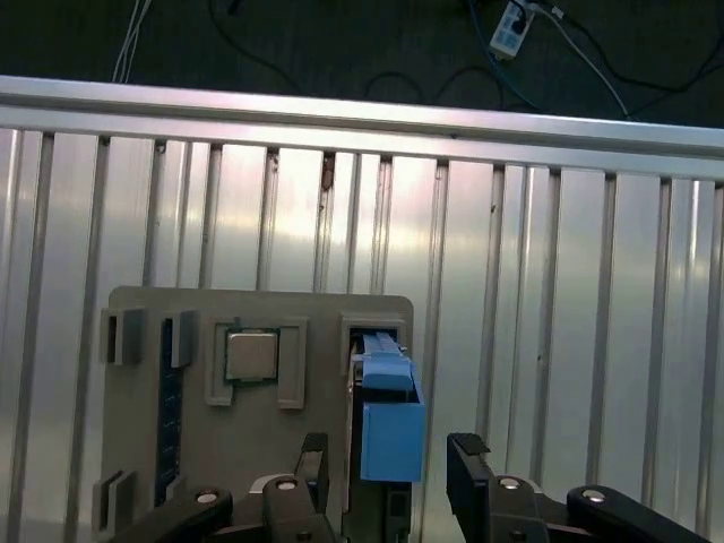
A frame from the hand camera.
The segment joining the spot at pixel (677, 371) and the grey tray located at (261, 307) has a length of 29.3 cm.
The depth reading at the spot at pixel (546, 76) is 116.6 cm.
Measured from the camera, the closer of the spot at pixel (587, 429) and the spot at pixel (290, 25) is the spot at pixel (587, 429).
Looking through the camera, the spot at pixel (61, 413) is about 30.9 cm away.
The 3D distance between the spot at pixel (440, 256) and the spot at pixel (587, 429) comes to 15.9 cm.
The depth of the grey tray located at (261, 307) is 30.3 cm.
